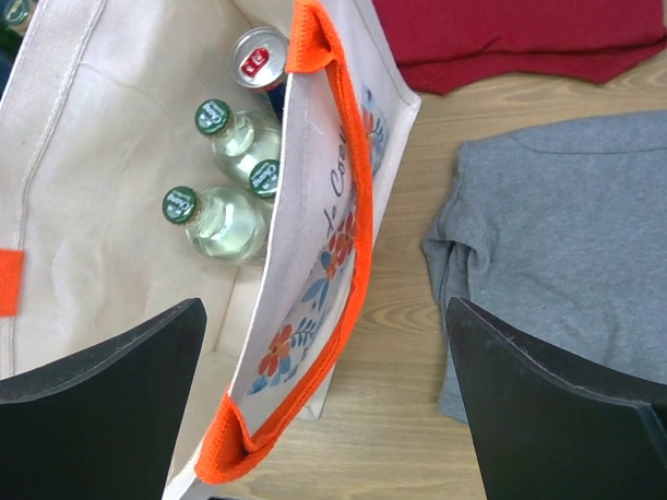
Given the spot at (120, 54) and the spot at (554, 228), return the one closer to the camera.
Answer:
The spot at (120, 54).
How far is the red-topped can @ (258, 56) from me, looking through this camera, in m? Roughly is fine.
Answer:
Roughly 0.34 metres.
Which object lies further away from the lens, the spot at (609, 207) or the spot at (51, 419)?
Answer:
The spot at (609, 207).
the spot at (634, 78) or the spot at (155, 457) nearer to camera
Answer:
The spot at (155, 457).
